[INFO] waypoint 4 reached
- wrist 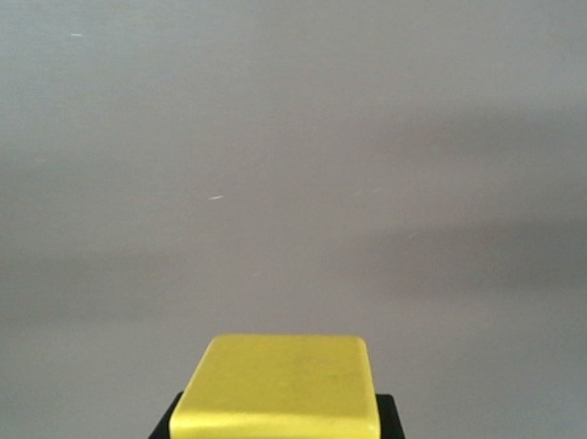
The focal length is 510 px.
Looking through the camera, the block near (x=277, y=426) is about 118 mm away.
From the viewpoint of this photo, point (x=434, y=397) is 437 mm away.
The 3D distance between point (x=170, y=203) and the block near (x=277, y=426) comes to 296 mm.
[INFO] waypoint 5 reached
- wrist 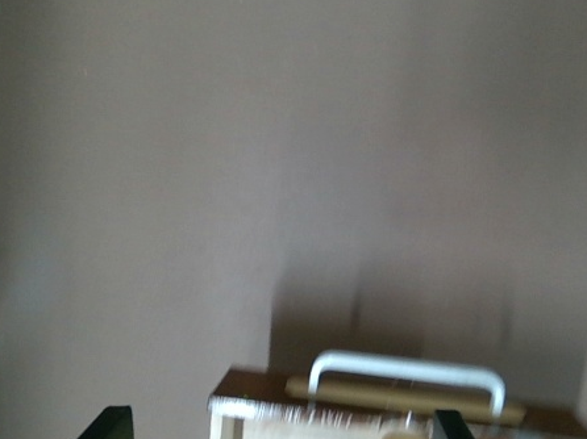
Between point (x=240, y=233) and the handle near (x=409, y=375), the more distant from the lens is point (x=240, y=233).
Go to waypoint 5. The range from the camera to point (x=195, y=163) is 583 mm.
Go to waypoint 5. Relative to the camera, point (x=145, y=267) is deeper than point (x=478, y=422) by 215 mm.
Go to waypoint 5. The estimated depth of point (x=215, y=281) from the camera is 602 mm.
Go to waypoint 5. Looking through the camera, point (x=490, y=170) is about 535 mm away.
